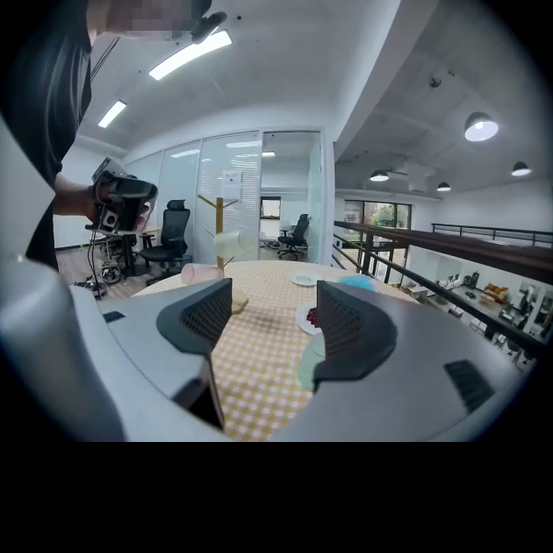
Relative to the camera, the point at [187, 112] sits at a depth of 1.9 m.
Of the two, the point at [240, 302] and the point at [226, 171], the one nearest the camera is the point at [240, 302].
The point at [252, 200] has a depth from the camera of 1.9 m.
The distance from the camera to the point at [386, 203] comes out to 4.4 m.
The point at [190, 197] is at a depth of 2.0 m.
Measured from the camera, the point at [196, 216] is 2.0 m away.
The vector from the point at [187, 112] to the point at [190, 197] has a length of 1.9 m.
